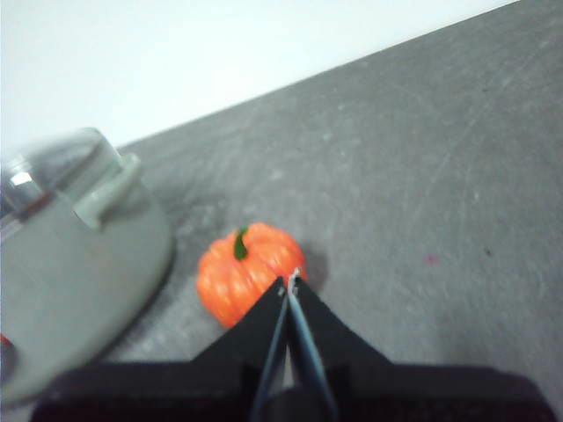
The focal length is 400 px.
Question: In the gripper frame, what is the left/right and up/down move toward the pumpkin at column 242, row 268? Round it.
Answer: Left by 3 centimeters, then down by 7 centimeters

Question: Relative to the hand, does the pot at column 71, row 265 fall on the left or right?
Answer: Left

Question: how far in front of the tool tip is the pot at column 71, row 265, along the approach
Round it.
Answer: 15 centimeters

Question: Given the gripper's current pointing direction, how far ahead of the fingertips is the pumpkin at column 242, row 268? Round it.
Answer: 13 centimeters

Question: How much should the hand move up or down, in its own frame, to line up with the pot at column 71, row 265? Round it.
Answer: Down by 7 centimeters

